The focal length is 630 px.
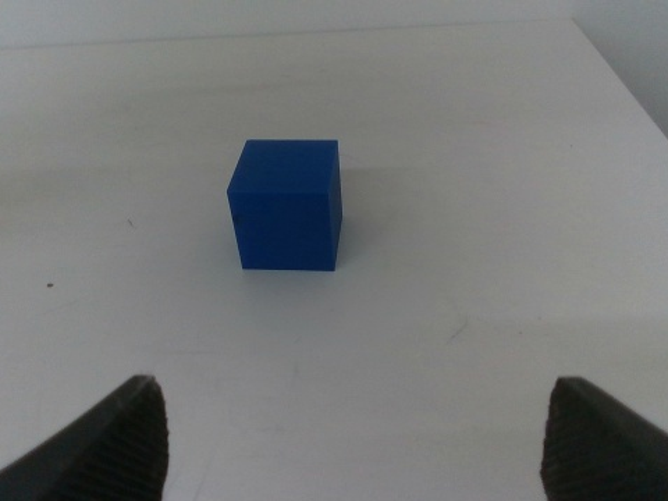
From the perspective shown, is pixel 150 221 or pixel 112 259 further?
pixel 150 221

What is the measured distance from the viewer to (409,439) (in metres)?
0.251

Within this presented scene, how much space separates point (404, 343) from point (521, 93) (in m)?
0.276

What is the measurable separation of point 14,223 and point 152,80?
0.213 meters

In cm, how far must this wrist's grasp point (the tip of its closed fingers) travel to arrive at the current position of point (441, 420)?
14.8

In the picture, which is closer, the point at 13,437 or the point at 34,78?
the point at 13,437

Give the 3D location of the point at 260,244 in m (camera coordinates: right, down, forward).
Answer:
(-0.038, -0.003, 0.328)

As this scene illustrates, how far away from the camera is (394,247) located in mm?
349

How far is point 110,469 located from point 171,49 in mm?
572

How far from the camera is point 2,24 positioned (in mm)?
610

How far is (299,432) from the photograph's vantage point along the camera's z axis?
0.840ft

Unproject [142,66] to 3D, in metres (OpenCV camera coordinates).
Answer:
(-0.175, -0.169, 0.574)

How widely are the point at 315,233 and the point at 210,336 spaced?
7.3cm

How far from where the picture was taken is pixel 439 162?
1.362ft

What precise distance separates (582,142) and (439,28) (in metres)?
0.236

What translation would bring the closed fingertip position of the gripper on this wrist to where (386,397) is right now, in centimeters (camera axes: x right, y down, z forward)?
(1.8, 3.0, 14.9)

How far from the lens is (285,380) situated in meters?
0.278

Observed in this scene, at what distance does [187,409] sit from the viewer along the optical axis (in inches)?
10.54

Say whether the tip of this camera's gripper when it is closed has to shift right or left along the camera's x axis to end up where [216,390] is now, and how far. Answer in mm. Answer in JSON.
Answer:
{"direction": "left", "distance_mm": 56}

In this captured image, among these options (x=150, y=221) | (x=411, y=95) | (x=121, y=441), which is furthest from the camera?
(x=411, y=95)

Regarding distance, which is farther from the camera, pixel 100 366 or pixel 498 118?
pixel 498 118

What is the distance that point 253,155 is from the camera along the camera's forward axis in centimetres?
33.4

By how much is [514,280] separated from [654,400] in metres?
0.086

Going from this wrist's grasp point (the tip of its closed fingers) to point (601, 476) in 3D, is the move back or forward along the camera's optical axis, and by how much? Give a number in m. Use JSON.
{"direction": "back", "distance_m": 0.021}

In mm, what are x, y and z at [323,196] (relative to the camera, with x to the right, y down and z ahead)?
(-5, -26, 306)

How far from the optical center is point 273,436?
0.256 m

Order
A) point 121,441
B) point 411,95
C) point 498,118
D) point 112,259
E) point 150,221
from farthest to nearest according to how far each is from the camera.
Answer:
point 411,95, point 498,118, point 150,221, point 112,259, point 121,441
